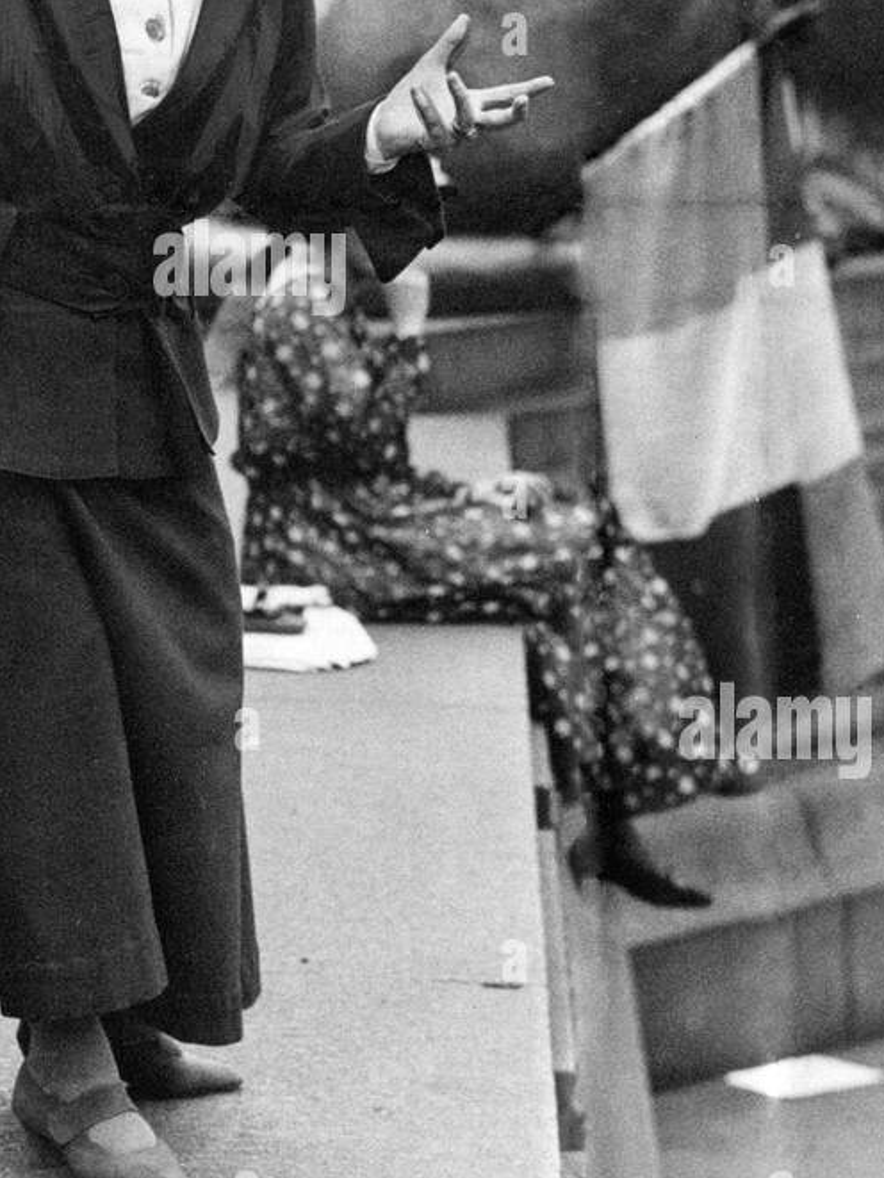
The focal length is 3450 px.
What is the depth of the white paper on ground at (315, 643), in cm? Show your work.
Edge pixels: (243, 656), (374, 642)
Actual size ≈ 25.0 cm
Apparent size = sqrt((374 - 243)^2 + (656 - 642)^2) = 132 px
Depth = focal length * actual size / apparent size = 3450 * 25.0 / 132 = 653.4 cm
